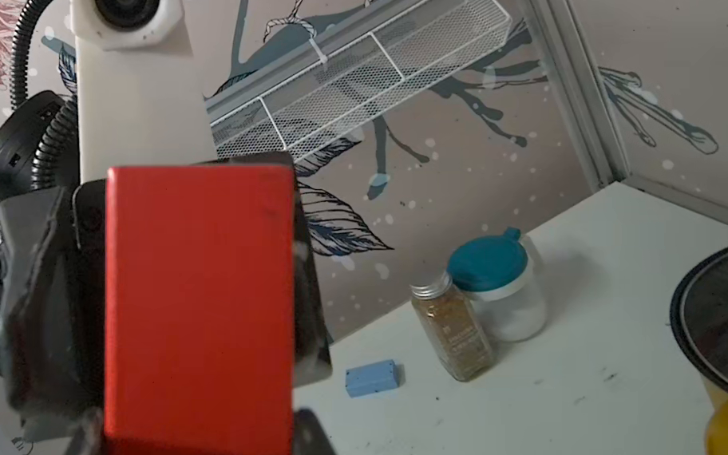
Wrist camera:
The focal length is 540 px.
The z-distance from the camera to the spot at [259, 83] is 0.660 meters.
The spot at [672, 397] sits 0.596 meters from the camera.
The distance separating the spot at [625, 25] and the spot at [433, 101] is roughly 0.228 meters.
